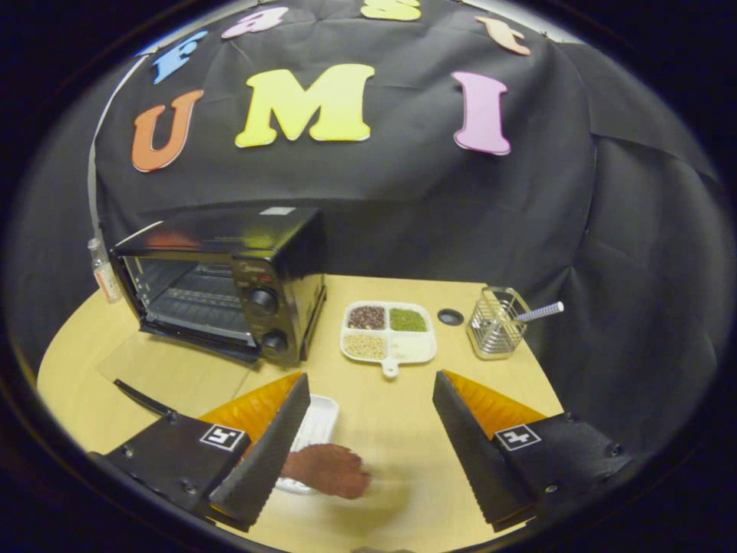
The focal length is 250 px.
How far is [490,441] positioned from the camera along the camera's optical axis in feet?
0.209

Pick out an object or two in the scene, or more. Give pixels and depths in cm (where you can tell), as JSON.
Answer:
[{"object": "white divided dish", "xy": [388, 332], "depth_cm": 40.4}, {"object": "wire holder", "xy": [495, 326]}, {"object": "striped stick", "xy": [540, 312], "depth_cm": 31.2}, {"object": "wooden table", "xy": [399, 431], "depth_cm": 24.3}, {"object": "small white tray", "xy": [318, 422], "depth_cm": 24.2}, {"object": "dark handle", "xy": [141, 399]}]

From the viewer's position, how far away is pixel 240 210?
0.425 metres

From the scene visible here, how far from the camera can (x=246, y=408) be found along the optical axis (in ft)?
0.300

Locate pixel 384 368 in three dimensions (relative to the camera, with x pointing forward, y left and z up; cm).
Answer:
(33.2, -2.2, -15.1)

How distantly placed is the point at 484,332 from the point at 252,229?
16.07 inches

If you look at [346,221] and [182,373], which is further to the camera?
[346,221]

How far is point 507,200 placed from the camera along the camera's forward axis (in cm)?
58.2

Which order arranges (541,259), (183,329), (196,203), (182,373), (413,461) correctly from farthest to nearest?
(541,259) → (196,203) → (183,329) → (182,373) → (413,461)

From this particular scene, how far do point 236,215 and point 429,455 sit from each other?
0.514 metres

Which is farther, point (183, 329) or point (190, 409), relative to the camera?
point (183, 329)

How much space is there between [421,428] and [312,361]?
19.9 centimetres

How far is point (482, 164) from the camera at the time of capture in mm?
539

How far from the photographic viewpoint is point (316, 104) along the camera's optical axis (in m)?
0.477

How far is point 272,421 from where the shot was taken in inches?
3.33

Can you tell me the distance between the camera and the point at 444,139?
0.514m

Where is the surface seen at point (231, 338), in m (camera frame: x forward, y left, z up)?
(0.328, 0.212, -0.108)

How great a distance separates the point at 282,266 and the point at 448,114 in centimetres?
59.3
